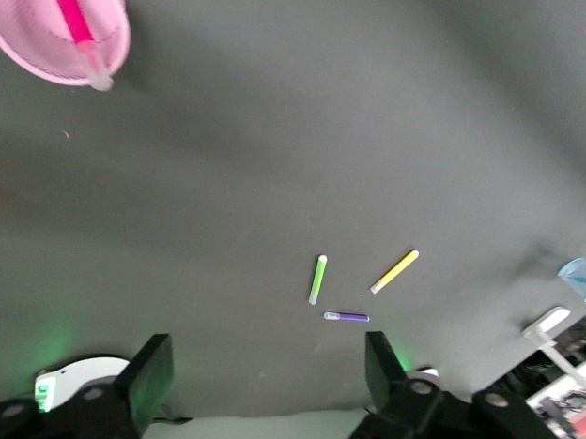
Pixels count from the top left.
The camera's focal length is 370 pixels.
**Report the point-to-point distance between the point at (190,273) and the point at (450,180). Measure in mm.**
485 millimeters.

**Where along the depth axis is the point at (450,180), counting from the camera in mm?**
659 millimeters.

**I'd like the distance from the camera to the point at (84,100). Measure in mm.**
386 millimeters.

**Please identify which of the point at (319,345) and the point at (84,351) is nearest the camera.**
The point at (84,351).

